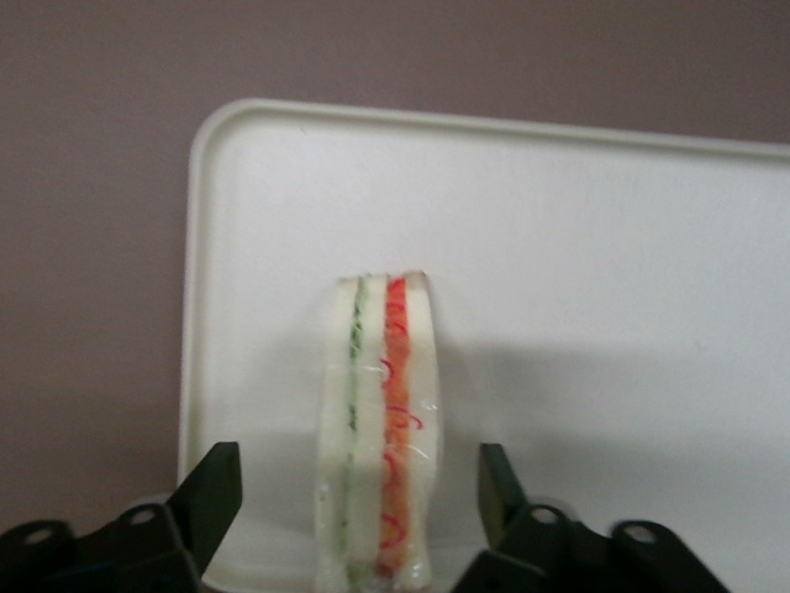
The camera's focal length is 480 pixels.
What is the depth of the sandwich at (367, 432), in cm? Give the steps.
True span ≈ 4.8 cm
Edges: (319, 430), (440, 435)
Span in the image = sqrt((440 - 319)^2 + (435 - 430)^2) = 121 px
Distance = focal length * true span / span in the image = 480 * 4.8 / 121 = 19.0 cm
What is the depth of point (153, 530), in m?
0.104
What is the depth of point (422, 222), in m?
0.253
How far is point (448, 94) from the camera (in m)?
0.249
